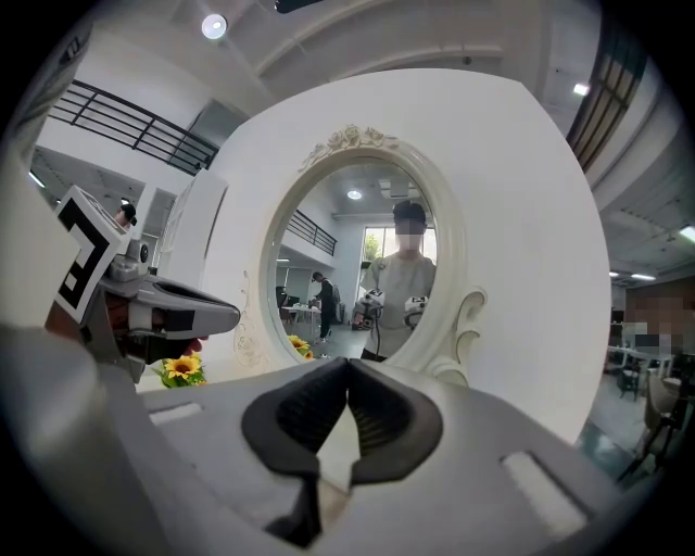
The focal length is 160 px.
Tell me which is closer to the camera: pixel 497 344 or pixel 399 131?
pixel 497 344

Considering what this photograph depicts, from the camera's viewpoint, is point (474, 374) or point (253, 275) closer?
point (474, 374)

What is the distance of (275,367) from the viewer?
36.8 cm

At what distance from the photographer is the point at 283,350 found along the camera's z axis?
0.39 m

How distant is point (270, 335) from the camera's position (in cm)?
39.7

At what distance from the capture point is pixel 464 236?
0.777 ft

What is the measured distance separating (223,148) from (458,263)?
11.590ft

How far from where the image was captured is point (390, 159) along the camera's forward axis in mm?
334

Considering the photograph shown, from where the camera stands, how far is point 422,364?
23.4 cm

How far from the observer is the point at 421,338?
0.790ft

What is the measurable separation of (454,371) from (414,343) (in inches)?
3.19

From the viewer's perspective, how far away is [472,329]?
0.21 m

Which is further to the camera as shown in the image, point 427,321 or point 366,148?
point 366,148

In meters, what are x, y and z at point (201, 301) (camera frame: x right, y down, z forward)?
(-0.144, 0.022, 0.126)

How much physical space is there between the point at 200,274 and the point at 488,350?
1536mm

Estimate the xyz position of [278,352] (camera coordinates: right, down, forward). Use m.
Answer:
(-0.180, 0.186, 0.374)

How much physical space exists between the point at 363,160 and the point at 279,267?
0.40 m

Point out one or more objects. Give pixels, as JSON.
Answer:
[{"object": "sunflowers", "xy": [180, 368]}]
